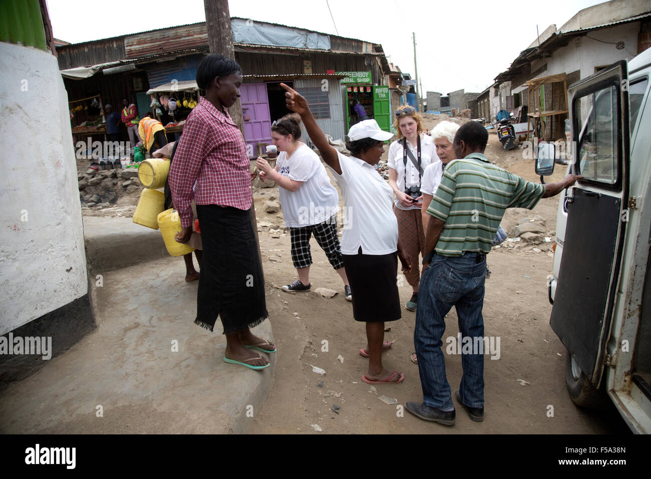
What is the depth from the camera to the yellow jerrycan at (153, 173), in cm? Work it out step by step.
Edge pixels: (137, 170), (169, 170)
True size across the line of sight ≈ 27.0 cm
Apparent size = 169 − 137 = 32 px
Focal length ≈ 420 px
Distance from the camera = focal length × true size ÷ apparent size = 420 × 27.0 ÷ 32 = 354.4 cm
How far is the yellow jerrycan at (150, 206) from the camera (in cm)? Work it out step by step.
Edge pixels: (155, 189), (144, 226)
True size across the line of sight ≈ 34.6 cm
Apparent size = √((155 − 144)² + (226 − 189)²) = 39 px
Distance from the camera = focal length × true size ÷ apparent size = 420 × 34.6 ÷ 39 = 372.6 cm
